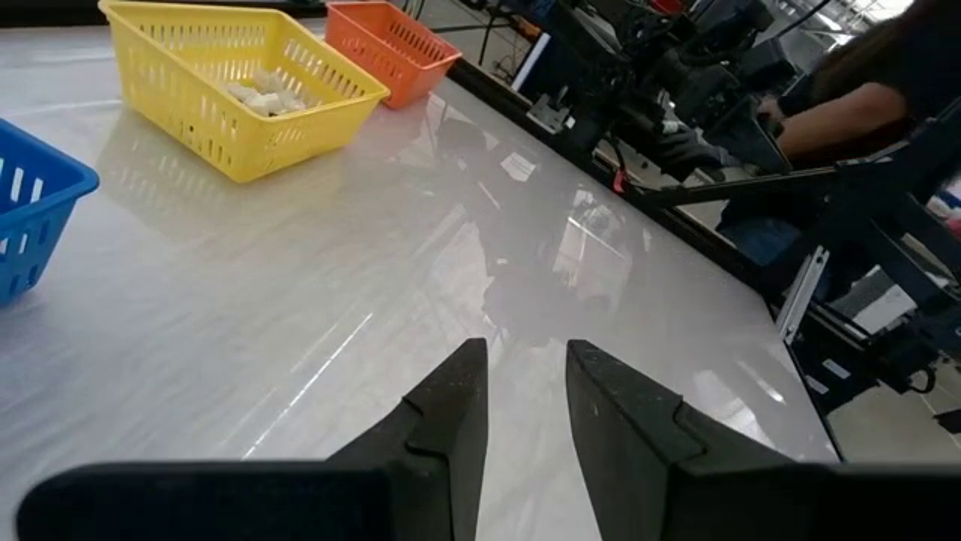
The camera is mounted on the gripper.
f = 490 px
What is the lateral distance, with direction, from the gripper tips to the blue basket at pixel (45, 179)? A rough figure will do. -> 17 centimeters to the left.
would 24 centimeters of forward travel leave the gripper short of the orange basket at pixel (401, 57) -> Yes.
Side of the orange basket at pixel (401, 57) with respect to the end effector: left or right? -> Left.
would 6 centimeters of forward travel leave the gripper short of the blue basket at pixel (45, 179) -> Yes.
